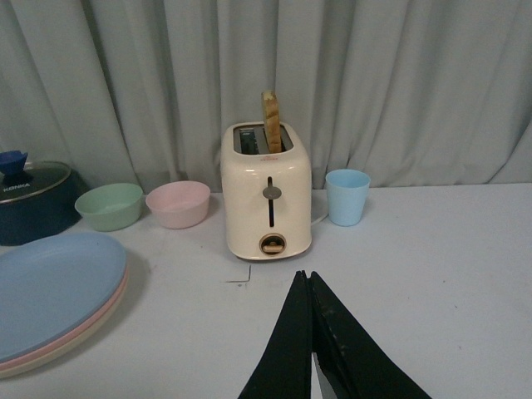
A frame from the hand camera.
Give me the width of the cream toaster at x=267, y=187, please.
12.5 centimetres

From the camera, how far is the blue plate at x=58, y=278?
48.2 centimetres

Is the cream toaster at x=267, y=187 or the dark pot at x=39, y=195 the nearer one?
the cream toaster

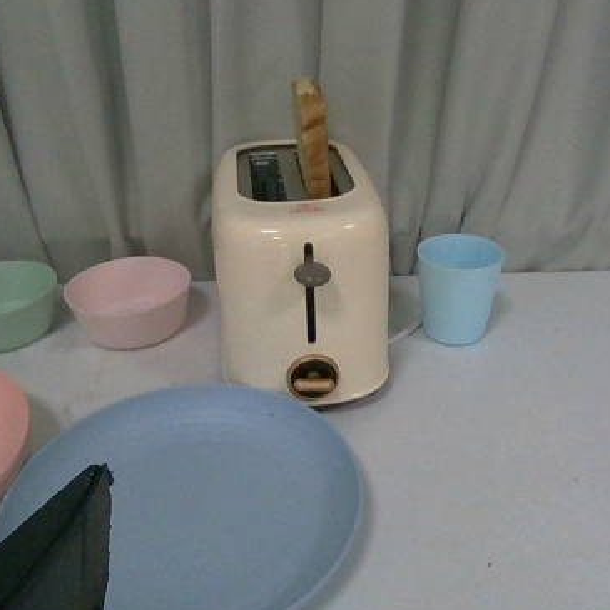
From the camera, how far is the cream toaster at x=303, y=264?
45.0 centimetres

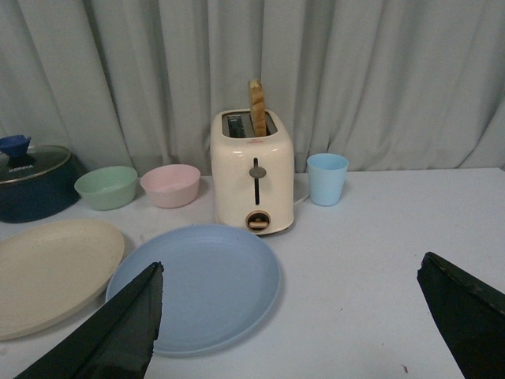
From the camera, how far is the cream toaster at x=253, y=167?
45.1 centimetres

